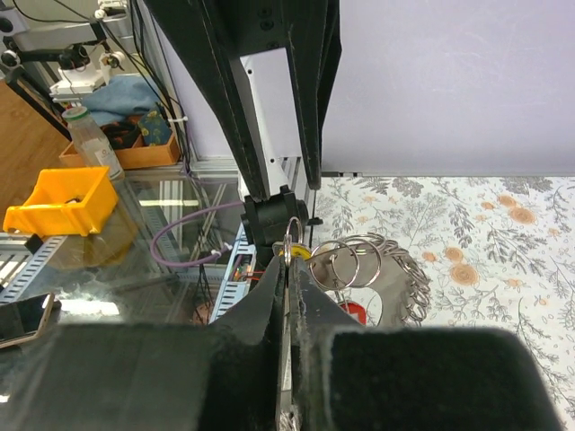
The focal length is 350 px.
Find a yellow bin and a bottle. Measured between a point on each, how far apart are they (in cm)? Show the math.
Yellow bin: at (65, 189), depth: about 71.7 cm
Bottle: at (92, 145), depth: about 71.5 cm
Offset across the image: about 10.6 cm
Depth offset = 71.7 - 71.5 = 0.2 cm
Distance = sqrt(offset across the image^2 + depth offset^2) = sqrt(10.6^2 + 0.2^2) = 10.6 cm
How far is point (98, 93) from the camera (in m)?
0.91
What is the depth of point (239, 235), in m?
0.63
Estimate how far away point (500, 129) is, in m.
0.69
